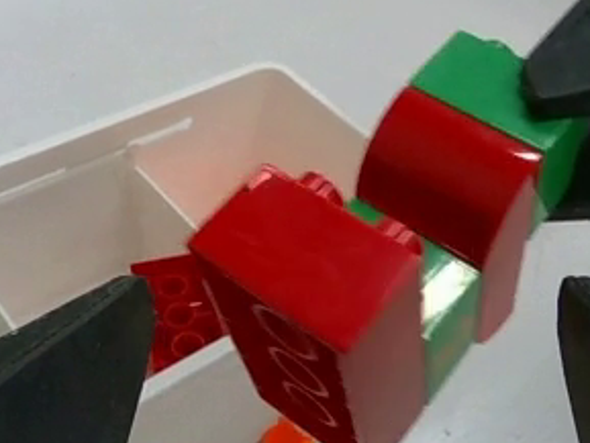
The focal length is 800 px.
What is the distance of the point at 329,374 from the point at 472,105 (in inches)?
2.40

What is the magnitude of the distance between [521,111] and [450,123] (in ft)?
0.047

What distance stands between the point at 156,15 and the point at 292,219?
53.9 cm

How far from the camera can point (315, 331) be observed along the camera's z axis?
11.6 cm

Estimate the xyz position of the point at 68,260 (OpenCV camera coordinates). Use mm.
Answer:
(-108, 19, 401)

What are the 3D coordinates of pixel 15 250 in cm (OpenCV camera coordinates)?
(-12.5, 1.3, 37.9)

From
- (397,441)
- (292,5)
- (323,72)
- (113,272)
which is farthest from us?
(292,5)

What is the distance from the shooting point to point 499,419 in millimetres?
376

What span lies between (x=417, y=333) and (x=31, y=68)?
0.491 metres

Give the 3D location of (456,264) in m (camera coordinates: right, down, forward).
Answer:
(0.031, 0.008, 0.153)

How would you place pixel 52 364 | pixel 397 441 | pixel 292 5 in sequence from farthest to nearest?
pixel 292 5 → pixel 397 441 → pixel 52 364

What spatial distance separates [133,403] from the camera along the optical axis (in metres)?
0.146

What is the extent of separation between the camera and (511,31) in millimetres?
644

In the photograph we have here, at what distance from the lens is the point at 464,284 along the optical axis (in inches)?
5.89

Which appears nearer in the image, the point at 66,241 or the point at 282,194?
the point at 282,194

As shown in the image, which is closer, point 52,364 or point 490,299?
point 52,364

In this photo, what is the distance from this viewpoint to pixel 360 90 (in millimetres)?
568

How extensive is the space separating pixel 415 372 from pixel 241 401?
188 millimetres

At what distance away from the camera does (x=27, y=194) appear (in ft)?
1.205

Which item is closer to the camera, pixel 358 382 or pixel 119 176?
pixel 358 382

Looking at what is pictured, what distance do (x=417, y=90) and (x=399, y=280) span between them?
0.169 ft

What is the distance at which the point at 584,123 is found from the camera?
0.158 m

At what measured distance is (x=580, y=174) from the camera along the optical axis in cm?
18.0
